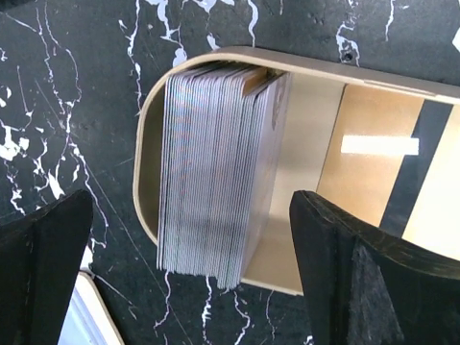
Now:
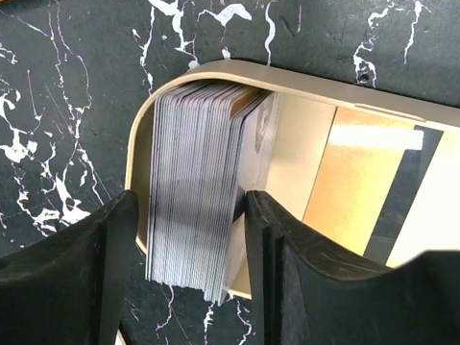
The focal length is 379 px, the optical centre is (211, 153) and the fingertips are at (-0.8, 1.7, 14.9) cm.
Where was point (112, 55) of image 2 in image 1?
[100, 47]
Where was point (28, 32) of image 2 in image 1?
[17, 28]
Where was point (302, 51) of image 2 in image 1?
[285, 33]
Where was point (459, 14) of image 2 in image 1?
out of view
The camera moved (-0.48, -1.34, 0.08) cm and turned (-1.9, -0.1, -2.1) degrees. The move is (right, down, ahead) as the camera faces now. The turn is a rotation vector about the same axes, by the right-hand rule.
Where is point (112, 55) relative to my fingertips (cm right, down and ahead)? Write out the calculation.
Match in image 1: (100, 47)
Lens distortion: small
Without the rotation = (100, 47) rotated by (1.9, 0.1, 2.1) degrees = (104, 29)
Parallax in y = 29 - 55 = -26 px
Pixels from centre = 29 - 153 = -124 px
Depth = (focal length · move down - pixels from centre · move ahead) / parallax = (379 · (-1.34) - (-124) · 0.08) / (-26) = (-507.86 - (-9.92)) / (-26) = -497.94 / (-26) = 19.2 cm
Right of the camera = (x - centre x) · depth / focal length = (112 - 211) · 19.2 / 379 = -5.0 cm
Down from the camera = (y - centre y) · depth / focal length = (55 - 153) · 19.2 / 379 = -5.0 cm
Offset = (right, down, depth) - fingertips = (-5.0, -5.0, 19.2) - (-0.8, 1.7, 14.9) = (-4.2, -6.7, 4.3) cm
Would closing now pinch that exact spot? no
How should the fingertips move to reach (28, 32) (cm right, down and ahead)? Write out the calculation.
Match in image 1: (17, 28)
Lens distortion: small
Without the rotation = (17, 28) rotated by (1.9, 0.1, 2.1) degrees = (21, 7)
Parallax in y = 7 - 32 = -25 px
Pixels from centre = 7 - 153 = -146 px
Depth = (focal length · move down - pixels from centre · move ahead) / parallax = (379 · (-1.34) - (-146) · 0.08) / (-25) = (-507.86 - (-11.68)) / (-25) = -496.18 / (-25) = 19.8 cm
Right of the camera = (x - centre x) · depth / focal length = (28 - 211) · 19.8 / 379 = -9.6 cm
Down from the camera = (y - centre y) · depth / focal length = (32 - 153) · 19.8 / 379 = -6.3 cm
Offset = (right, down, depth) - fingertips = (-9.6, -6.3, 19.8) - (-0.8, 1.7, 14.9) = (-8.8, -8.0, 4.9) cm
Would closing now pinch that exact spot? no
